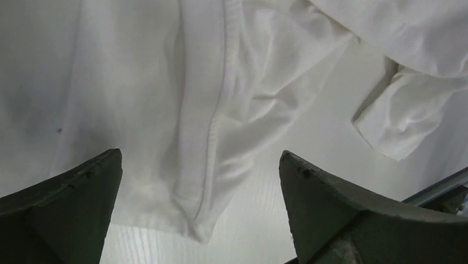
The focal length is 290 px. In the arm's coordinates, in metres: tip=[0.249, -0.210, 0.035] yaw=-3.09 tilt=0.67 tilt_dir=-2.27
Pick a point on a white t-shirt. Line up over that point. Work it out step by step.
White t-shirt: at (198, 90)
Going straight down, the gripper lands at: (177, 136)
Gap right in the image: about 0.013 m
Gap up in the image: about 0.027 m
Image right, in the arm's axes = (cos(yaw), sin(yaw)) = (cos(-3.09), sin(-3.09)) = (-0.999, -0.052)
Image up, in the arm's axes = (-sin(yaw), cos(yaw)) = (0.052, -0.999)
Move = gap right * image right + gap up * image up = 0.013 * (-0.999, -0.052) + 0.027 * (0.052, -0.999) = (-0.012, -0.028) m
New position = tip + move = (0.249, -0.210) + (-0.012, -0.028) = (0.237, -0.238) m
Distance to move = sqrt((-0.012)^2 + (-0.028)^2) = 0.030 m
Lined up to begin with (within 0.02 m)? 0.030 >= 0.02, so no
